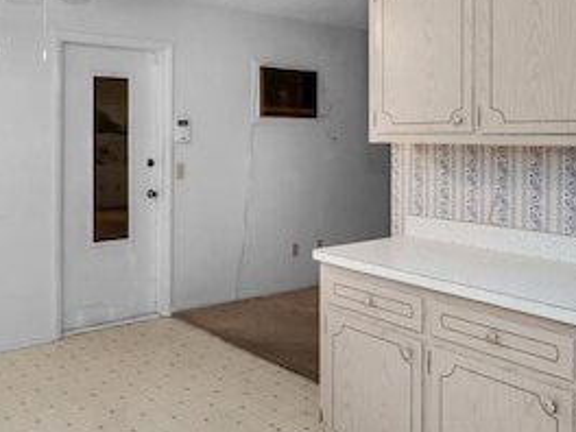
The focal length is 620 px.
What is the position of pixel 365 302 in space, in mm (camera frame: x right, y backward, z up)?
(266, -2343, -306)

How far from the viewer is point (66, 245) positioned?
392cm

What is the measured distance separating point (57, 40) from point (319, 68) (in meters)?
2.38

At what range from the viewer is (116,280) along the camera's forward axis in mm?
4208

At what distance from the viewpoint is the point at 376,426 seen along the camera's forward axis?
2343 millimetres

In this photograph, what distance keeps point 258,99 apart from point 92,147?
1.46 m

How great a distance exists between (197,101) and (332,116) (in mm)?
1486

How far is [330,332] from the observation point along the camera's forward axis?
2.51m

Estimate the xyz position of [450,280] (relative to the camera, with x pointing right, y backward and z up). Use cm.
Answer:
(50, -207, -20)

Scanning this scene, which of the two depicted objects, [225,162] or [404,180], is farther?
[225,162]

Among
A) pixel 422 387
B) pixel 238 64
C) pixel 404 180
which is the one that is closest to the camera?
pixel 422 387

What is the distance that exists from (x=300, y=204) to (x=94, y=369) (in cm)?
242

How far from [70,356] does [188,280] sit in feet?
3.81

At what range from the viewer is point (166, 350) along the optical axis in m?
3.79

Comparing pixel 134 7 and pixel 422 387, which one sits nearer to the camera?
pixel 422 387

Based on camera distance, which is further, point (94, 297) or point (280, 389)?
point (94, 297)

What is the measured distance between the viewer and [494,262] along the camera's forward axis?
7.91 ft

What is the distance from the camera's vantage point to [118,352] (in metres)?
3.72

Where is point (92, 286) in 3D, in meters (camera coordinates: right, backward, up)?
(-1.33, -4.09, -0.47)

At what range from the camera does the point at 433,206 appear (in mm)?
2900

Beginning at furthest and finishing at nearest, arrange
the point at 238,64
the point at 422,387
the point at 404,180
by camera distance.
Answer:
the point at 238,64, the point at 404,180, the point at 422,387

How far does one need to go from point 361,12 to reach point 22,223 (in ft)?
9.97

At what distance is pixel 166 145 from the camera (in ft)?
14.1
